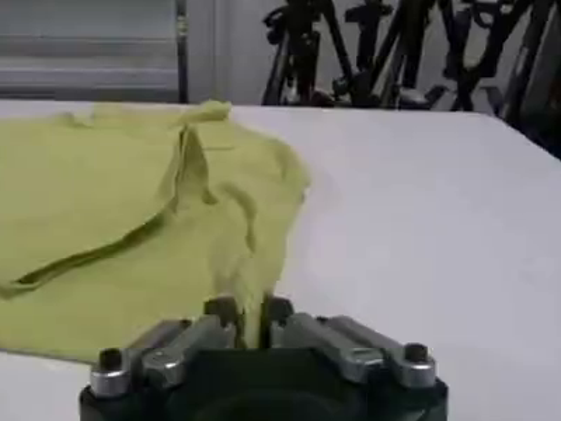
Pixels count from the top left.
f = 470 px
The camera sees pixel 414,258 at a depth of 28.1 centimetres.
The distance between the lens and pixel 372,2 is 100.5 centimetres.
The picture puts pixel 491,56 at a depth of 123.1 centimetres.
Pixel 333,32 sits 108.4 centimetres from the camera.
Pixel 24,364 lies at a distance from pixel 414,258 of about 21.3 centimetres.
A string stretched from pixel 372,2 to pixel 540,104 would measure 43.6 centimetres.
